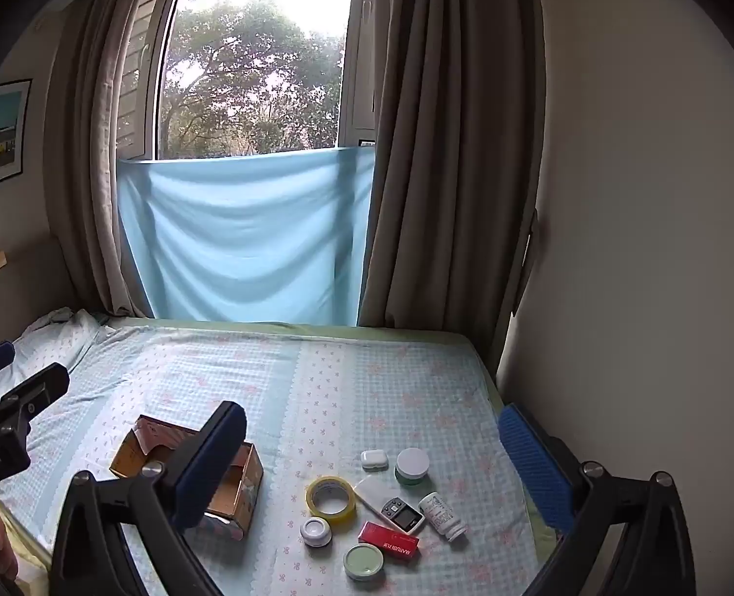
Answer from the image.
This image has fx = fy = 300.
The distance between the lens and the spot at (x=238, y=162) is 40.6 inches.
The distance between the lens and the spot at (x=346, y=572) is 14.0 inches.
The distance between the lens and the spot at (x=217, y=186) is 41.8 inches.
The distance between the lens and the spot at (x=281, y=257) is 47.4 inches.
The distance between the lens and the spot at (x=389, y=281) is 41.2 inches.
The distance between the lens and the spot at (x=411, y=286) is 41.1 inches.
